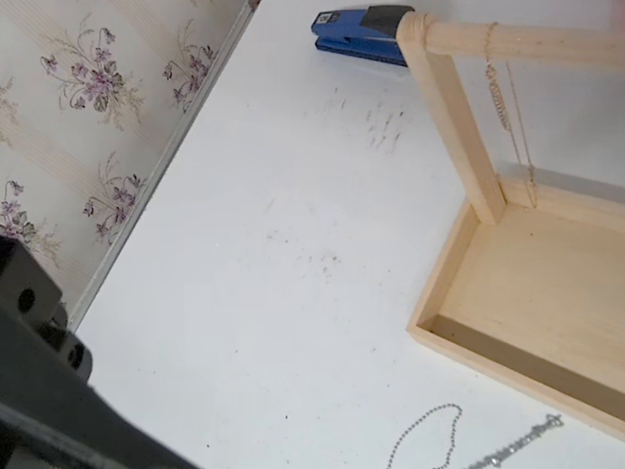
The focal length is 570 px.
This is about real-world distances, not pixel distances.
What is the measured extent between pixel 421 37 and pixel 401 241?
10.28 inches

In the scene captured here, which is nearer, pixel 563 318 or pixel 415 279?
pixel 563 318

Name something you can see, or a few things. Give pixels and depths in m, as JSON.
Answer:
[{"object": "blue stapler", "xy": [355, 32], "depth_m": 0.671}]

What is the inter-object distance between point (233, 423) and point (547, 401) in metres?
0.275

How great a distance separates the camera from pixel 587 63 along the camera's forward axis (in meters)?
0.322

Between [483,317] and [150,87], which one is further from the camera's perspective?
[150,87]

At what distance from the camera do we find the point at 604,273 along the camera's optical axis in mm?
511

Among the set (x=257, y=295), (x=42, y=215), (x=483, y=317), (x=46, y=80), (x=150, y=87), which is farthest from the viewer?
(x=150, y=87)

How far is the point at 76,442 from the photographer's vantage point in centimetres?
10.1

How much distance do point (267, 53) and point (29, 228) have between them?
1.296 ft

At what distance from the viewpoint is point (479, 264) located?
54.9 centimetres

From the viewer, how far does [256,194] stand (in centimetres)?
68.2

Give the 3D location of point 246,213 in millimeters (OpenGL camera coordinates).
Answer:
(-83, 25, -677)

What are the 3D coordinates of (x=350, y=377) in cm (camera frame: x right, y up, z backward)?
(2.8, -12.1, -55.3)

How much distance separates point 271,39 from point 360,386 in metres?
0.458

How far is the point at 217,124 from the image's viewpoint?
75.6cm

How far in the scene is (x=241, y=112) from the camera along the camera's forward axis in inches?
29.44

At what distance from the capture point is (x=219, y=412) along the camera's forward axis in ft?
1.931
